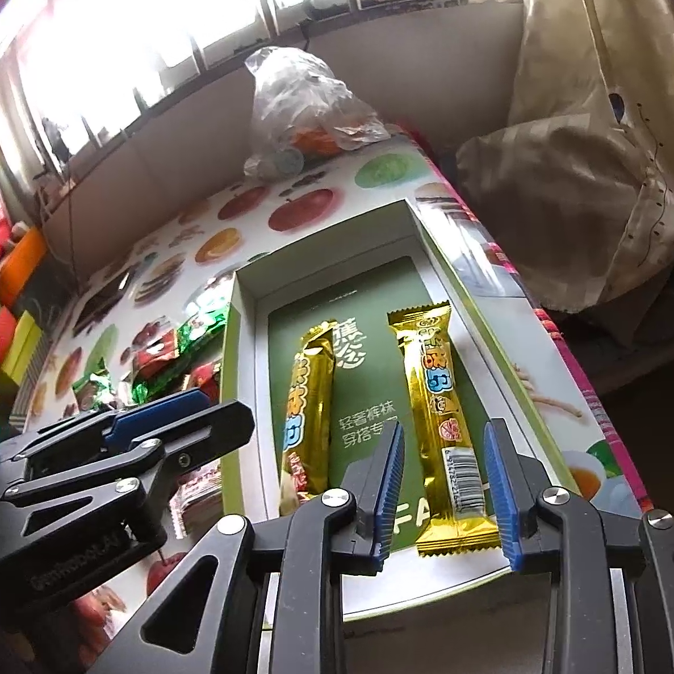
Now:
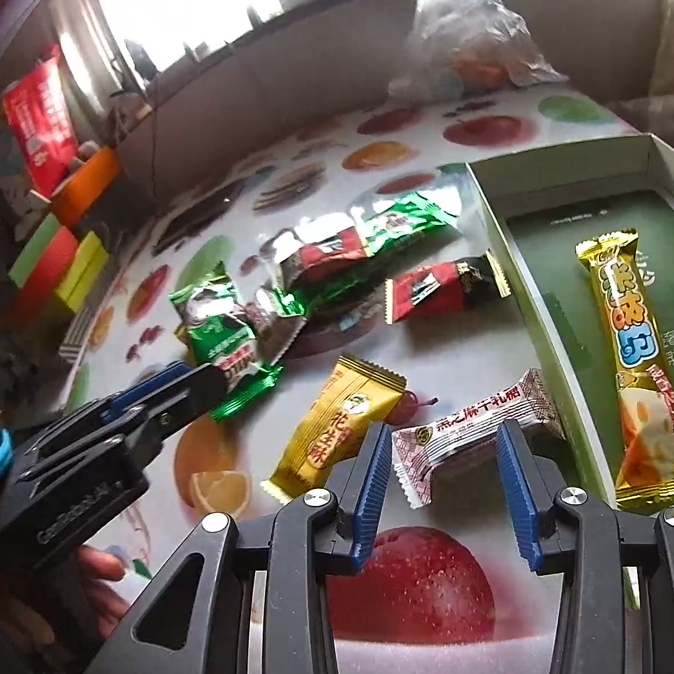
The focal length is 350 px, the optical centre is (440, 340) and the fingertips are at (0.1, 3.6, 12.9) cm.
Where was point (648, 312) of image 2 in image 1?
[309, 404]
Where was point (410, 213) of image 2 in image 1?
[209, 314]
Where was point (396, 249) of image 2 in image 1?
[194, 350]
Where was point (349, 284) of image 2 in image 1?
[168, 379]
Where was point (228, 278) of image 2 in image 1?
[107, 371]
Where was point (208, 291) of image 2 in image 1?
[93, 382]
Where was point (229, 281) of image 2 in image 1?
[108, 374]
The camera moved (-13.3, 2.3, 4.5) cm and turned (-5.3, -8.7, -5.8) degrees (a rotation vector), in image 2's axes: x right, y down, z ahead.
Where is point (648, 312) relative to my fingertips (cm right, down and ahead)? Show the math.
Match in image 1: (309, 404)
Lens distortion: too large to triangulate
Depth ≈ 13.1 cm
Right of the camera ≈ 8.9 cm
Down from the camera ≈ -1.2 cm
From the fingertips = (right, down, depth) − fingertips = (8.9, -1.2, 13.1) − (0.1, 3.6, 12.9) = (8.8, -4.8, 0.2) cm
Between the fingers? no
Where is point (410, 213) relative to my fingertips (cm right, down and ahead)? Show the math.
Match in image 1: (209, 314)
Lens distortion: too large to triangulate
Depth ≈ 23.0 cm
Right of the camera ≈ -2.1 cm
Down from the camera ≈ -8.8 cm
From the fingertips = (right, down, depth) − fingertips = (-2.1, -8.8, 23.0) − (0.1, 3.6, 12.9) = (-2.2, -12.4, 10.1) cm
Between the fingers? no
